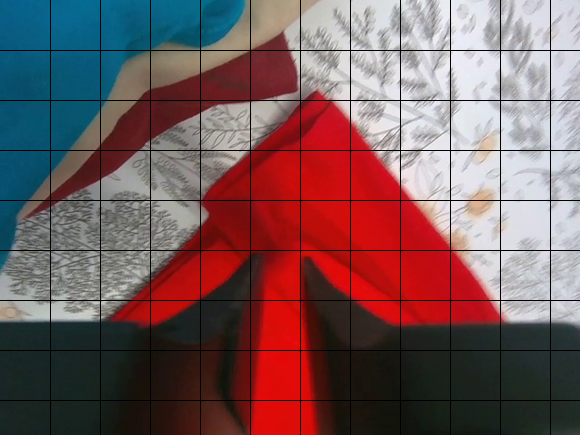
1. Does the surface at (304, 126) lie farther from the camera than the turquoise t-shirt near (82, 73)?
Yes.
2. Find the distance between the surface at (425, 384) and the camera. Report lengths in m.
Approx. 0.030 metres.
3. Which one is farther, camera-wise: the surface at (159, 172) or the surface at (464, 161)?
The surface at (464, 161).
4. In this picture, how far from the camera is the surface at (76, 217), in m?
Approx. 0.174 metres.
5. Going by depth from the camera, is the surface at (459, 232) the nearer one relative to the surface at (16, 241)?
No.
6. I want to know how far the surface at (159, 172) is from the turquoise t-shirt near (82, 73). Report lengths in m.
Approx. 0.095 metres.
